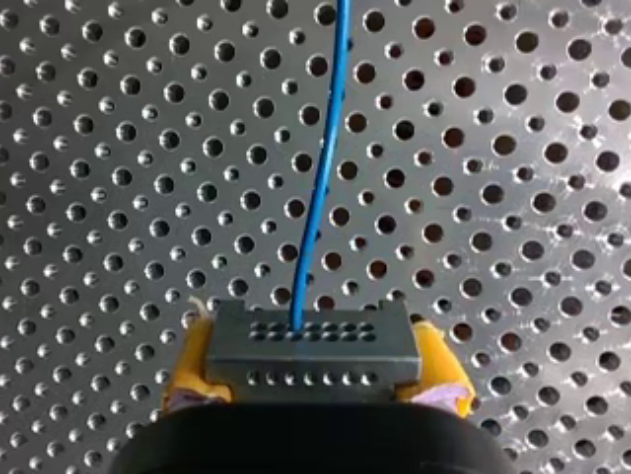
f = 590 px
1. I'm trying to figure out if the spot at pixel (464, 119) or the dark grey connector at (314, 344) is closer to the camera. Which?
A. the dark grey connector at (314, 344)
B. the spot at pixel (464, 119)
A
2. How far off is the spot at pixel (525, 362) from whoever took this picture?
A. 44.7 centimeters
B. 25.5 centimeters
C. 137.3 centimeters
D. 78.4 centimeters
B
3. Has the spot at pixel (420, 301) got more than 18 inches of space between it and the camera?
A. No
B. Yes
A
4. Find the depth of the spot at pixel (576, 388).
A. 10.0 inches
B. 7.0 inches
A
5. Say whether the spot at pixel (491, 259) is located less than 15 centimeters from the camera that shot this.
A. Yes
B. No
B
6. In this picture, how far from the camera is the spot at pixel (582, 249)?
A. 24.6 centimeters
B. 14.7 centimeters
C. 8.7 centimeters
A
